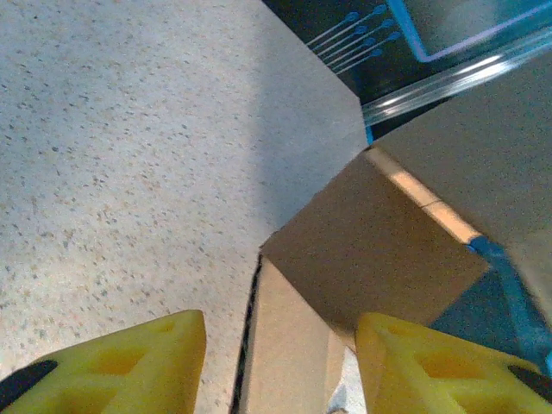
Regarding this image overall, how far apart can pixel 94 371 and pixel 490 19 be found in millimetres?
728

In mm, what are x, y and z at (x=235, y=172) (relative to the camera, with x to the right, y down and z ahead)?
(-39, -34, 329)

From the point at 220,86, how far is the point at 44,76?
6.72 inches

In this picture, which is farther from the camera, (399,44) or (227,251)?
(399,44)

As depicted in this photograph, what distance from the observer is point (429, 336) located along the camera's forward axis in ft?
0.243

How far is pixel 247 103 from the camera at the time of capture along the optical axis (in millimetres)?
376

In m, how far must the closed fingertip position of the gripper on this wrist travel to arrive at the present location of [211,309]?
0.183

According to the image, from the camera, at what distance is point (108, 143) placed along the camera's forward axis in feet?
0.738

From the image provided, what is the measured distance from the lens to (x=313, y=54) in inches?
23.03

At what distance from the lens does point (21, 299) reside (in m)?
0.166

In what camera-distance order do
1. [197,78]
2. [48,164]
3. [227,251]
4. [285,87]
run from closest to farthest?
1. [48,164]
2. [227,251]
3. [197,78]
4. [285,87]

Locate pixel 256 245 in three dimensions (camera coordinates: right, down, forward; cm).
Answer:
(-1.9, 3.8, 32.7)

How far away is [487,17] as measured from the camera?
1.833 ft

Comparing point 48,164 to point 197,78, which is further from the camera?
point 197,78

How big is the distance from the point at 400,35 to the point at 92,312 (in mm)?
616

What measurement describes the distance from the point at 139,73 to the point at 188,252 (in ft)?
0.475

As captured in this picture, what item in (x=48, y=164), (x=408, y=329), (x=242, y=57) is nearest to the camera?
(x=408, y=329)

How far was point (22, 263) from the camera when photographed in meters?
0.169

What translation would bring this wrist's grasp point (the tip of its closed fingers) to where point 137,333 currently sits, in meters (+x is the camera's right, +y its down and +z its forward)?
(-0.032, -0.006, -0.018)

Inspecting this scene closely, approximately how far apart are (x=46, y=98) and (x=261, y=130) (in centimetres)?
22.4

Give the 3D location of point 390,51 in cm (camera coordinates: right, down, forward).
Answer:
(20.9, -28.4, 61.0)

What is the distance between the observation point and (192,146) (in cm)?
29.0

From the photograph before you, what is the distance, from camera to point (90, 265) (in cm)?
19.6

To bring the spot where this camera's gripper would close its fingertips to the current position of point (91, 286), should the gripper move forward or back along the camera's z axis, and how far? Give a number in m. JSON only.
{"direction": "forward", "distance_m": 0.101}

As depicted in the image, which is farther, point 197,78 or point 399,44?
point 399,44

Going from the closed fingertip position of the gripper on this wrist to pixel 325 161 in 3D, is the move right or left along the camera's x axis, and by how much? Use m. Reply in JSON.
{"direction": "right", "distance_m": 0.074}

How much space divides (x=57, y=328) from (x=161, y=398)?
14.9 centimetres
